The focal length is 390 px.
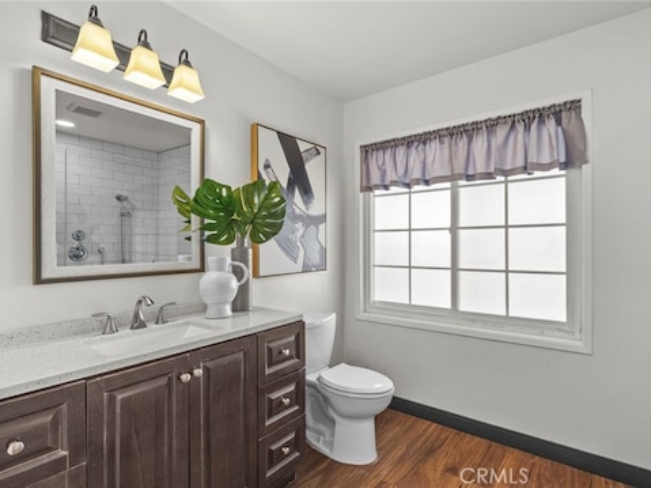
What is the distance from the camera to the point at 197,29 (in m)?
2.16

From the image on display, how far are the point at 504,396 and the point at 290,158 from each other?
2044mm

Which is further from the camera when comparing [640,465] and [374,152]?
[374,152]

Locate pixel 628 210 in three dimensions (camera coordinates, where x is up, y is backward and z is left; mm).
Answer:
(179, -1874, -1594)

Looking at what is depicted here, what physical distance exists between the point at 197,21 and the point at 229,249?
4.07 ft

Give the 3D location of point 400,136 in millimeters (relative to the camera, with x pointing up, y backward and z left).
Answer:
(780, -2757, -550)

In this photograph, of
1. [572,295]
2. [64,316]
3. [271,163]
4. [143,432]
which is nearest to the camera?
[143,432]

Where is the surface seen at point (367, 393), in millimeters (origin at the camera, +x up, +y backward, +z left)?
(-811, -2079, -235)

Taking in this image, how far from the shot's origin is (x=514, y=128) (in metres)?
2.23

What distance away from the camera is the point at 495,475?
1.99 metres

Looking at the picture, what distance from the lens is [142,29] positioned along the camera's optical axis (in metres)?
1.93

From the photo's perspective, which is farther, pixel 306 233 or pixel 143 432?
pixel 306 233

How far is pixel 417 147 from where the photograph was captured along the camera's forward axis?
8.72 feet

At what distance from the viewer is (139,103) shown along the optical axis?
1912mm

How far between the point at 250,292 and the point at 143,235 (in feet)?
1.97

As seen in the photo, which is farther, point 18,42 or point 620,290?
point 620,290

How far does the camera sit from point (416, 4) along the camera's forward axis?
6.27 feet

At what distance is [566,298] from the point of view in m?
2.10

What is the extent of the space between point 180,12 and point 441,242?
6.70 feet

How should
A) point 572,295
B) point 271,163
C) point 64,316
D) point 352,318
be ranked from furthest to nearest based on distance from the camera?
1. point 352,318
2. point 271,163
3. point 572,295
4. point 64,316

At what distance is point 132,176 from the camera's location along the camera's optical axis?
1918 mm

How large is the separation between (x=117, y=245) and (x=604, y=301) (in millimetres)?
2461

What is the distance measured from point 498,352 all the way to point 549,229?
2.68ft
